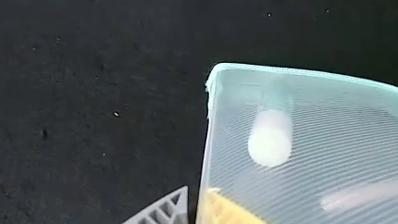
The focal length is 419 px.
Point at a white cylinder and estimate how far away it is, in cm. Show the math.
Position in the image: (269, 139)
Edges: (248, 138), (292, 138)
Span in pixels = 292 − 248 = 44 px
Actual span ≈ 2.2 cm
Distance = focal length × actual span / span in pixels = 419 × 2.2 / 44 = 21.0 cm
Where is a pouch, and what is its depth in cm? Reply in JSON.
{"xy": [346, 166], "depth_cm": 20.1}
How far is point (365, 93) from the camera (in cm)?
23.1
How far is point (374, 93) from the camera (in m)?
0.231
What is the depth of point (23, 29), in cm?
24.2
